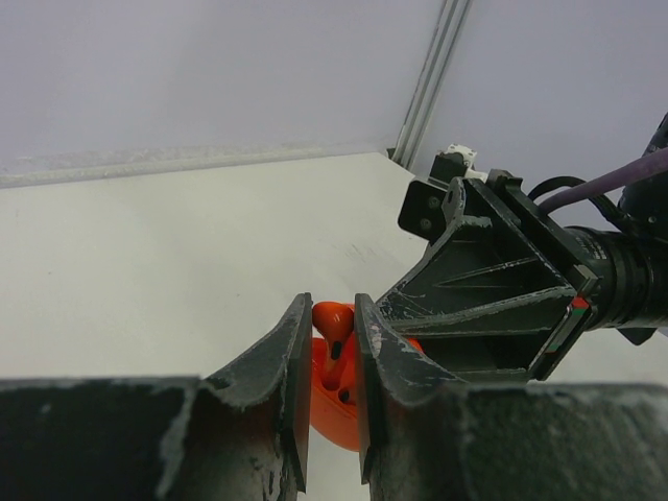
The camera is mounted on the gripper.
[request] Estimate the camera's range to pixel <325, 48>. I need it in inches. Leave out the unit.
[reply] 22.9
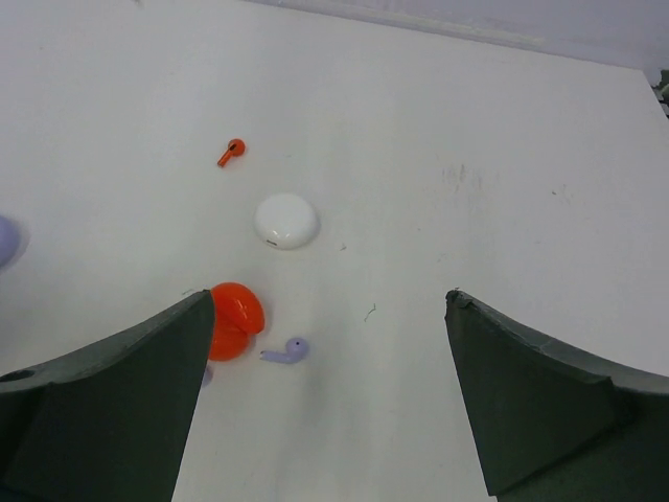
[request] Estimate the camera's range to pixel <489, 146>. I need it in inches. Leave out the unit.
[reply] 16.6
